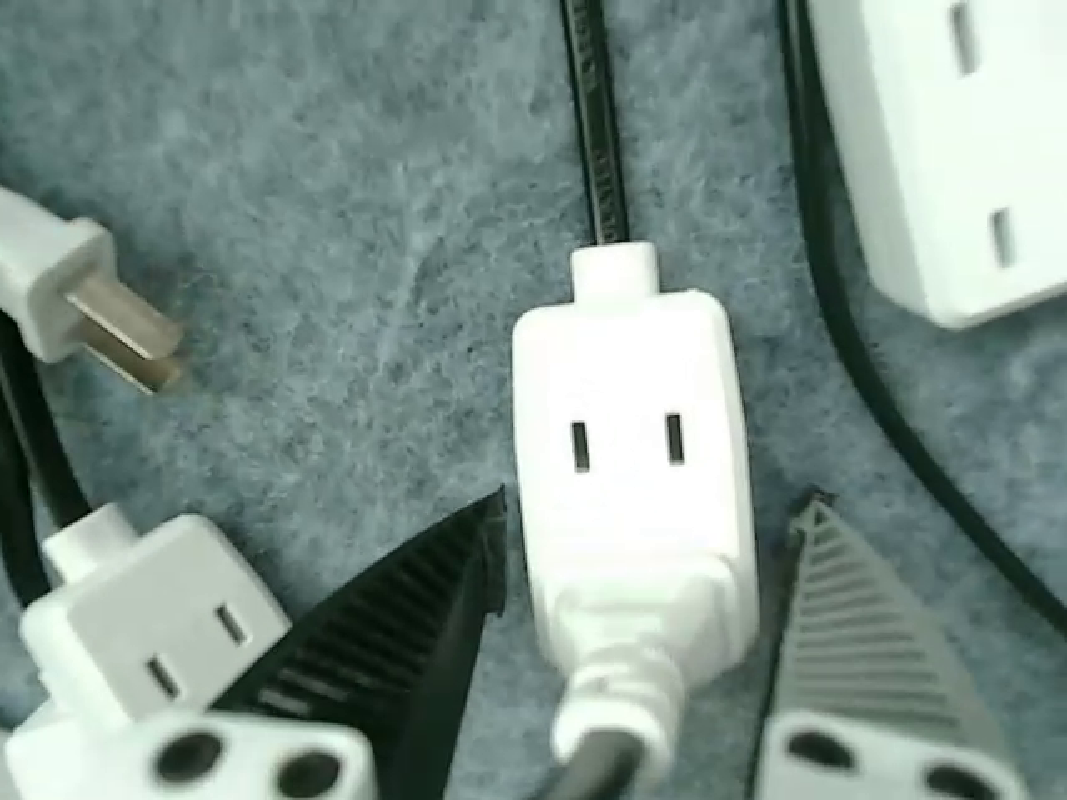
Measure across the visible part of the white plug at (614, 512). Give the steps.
Physical size ≈ 2.9 cm
Endpoints: (524, 521), (749, 501)
Apparent size = sqrt((749 - 524)^2 + (521 - 501)^2) = 226 px
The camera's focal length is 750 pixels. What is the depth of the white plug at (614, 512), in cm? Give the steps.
Distance from the camera = focal length * physical size / apparent size = 750 * 2.9 / 226 = 9.6 cm
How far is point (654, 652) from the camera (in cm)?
8.5
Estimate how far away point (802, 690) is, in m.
0.083
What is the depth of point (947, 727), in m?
0.077
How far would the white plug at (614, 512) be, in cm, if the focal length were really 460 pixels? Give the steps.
Distance from the camera = focal length * physical size / apparent size = 460 * 2.9 / 226 = 5.9 cm
